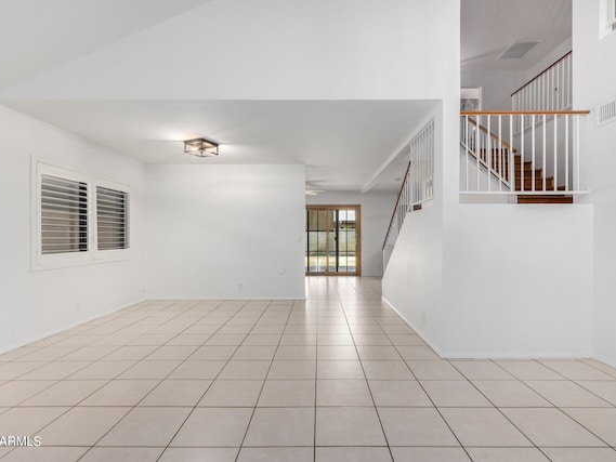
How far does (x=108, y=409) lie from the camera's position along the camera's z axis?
2527 mm

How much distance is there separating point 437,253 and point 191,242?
4.60m

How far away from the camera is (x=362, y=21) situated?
143 inches

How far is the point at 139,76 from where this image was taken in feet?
11.8

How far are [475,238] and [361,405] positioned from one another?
80.1 inches

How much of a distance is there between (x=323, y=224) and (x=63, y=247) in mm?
7423

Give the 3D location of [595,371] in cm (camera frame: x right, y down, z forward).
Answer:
(257, 126, 319)

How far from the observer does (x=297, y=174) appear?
6.69m

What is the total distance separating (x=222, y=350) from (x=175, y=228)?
11.5ft

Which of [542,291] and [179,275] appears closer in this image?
[542,291]

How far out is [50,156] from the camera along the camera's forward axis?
4398mm

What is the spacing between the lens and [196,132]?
185 inches

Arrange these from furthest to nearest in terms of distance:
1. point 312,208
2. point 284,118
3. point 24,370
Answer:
point 312,208 → point 284,118 → point 24,370

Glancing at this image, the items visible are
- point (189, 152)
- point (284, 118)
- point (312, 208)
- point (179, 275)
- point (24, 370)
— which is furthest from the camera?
point (312, 208)

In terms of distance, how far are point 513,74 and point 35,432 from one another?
9152 millimetres

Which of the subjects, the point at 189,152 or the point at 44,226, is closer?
the point at 44,226

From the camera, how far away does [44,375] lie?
3.13 meters

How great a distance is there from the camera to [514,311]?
11.8 feet

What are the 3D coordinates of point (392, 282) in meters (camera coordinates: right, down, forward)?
(1.44, 0.88, 6.11)

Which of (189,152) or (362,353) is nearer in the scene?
(362,353)

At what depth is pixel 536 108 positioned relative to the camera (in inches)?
232

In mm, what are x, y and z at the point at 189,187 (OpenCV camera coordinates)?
(-2180, -800, 6693)

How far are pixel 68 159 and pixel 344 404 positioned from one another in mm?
4539
